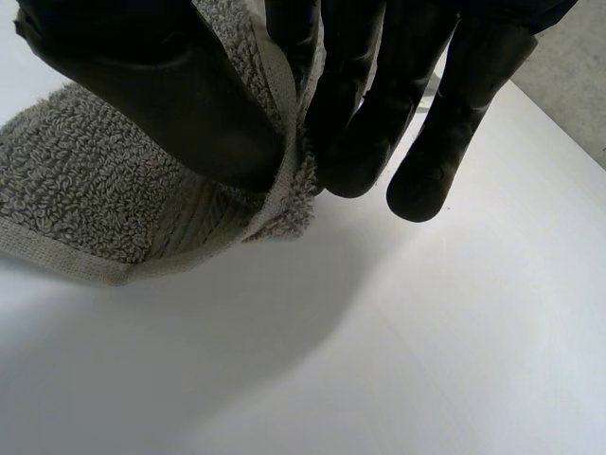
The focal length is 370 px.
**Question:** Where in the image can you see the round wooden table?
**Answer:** not in frame

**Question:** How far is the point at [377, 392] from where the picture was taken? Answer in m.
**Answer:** approximately 0.185 m

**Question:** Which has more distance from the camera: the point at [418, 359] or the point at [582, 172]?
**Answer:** the point at [582, 172]

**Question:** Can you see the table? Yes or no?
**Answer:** yes

